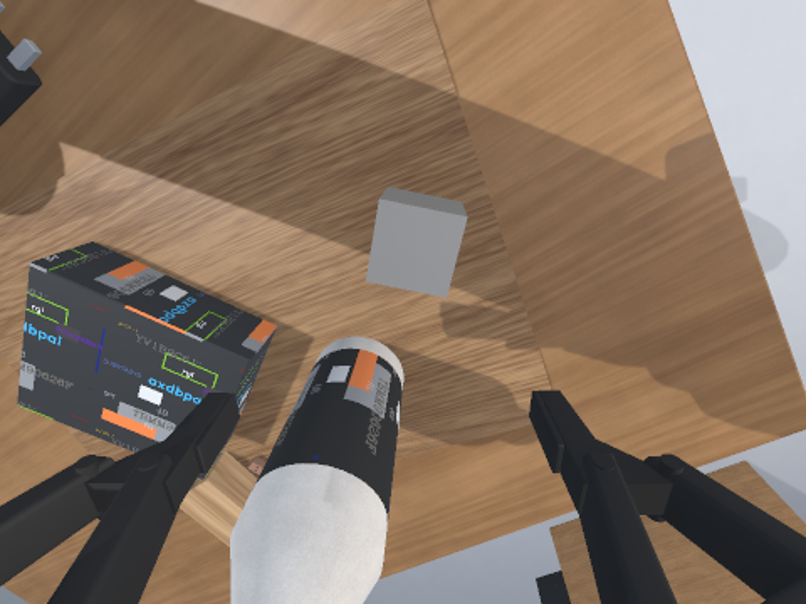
> distance left right from fingers to the block seen at (220, 497)?
Left: 12.4 cm.
> the bottle seen at (324, 485) or the box seen at (130, 348) closer to fingers
The bottle.
> Tell me how far the end effector's fingertips are from the cube seen at (415, 242).
8.6 cm.
> Along the approach axis, how far is the block seen at (220, 497) ahead of the jaws?
9.9 cm.
> pointing at point (638, 96): required horizontal and vertical move
Right: 11.7 cm and up: 9.3 cm.
> Along the hand's up/down axis, how far is the block seen at (220, 497) from the gripper's pointing line?
Down: 16.1 cm.
> Which is closest to the gripper fingers — point (398, 396) or point (338, 2)?
Point (398, 396).
